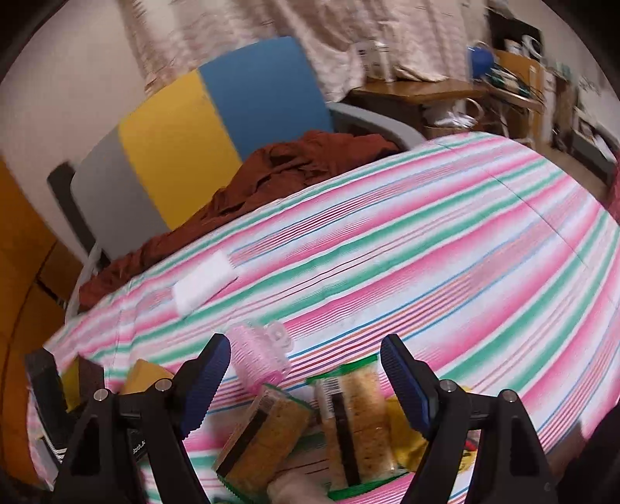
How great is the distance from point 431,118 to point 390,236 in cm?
80.2

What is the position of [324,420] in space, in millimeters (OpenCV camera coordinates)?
(15, 112, 154)

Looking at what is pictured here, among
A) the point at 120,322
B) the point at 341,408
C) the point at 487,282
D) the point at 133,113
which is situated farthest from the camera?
the point at 133,113

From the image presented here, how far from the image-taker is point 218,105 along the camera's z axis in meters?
0.639

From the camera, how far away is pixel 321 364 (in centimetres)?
20.2

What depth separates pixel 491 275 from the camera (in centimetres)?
19.4

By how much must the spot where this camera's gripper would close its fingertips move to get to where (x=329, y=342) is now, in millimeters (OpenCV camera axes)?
(22, 30, 84)

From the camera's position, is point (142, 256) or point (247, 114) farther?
point (247, 114)

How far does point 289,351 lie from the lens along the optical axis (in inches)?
8.62

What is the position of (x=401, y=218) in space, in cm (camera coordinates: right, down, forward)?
(12.3, -6.7, 28.1)

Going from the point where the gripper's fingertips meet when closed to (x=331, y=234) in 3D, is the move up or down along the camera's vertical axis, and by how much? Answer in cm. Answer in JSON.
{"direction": "up", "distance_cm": 8.3}

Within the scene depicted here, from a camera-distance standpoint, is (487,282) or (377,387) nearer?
(377,387)

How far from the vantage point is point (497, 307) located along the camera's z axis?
0.172 m

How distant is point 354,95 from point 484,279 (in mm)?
956

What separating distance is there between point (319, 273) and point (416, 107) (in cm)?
75.7

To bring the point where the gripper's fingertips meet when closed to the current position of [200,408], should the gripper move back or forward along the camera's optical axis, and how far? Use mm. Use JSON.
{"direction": "back", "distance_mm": 55}

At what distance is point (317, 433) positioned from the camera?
16.2cm

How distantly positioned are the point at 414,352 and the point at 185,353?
0.251 m

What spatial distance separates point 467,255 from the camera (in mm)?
218

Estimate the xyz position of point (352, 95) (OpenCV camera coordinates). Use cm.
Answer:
(20.5, -74.6, 79.6)

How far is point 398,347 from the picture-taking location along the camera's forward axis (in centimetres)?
9.7

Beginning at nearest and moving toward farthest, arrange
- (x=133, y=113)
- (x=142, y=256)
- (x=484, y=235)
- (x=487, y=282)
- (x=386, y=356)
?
(x=386, y=356)
(x=487, y=282)
(x=484, y=235)
(x=142, y=256)
(x=133, y=113)

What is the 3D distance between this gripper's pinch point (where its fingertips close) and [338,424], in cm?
8.2

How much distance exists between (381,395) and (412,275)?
127 millimetres

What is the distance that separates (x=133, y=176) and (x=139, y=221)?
188 mm

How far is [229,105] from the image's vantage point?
64.8 cm

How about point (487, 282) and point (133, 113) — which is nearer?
point (487, 282)
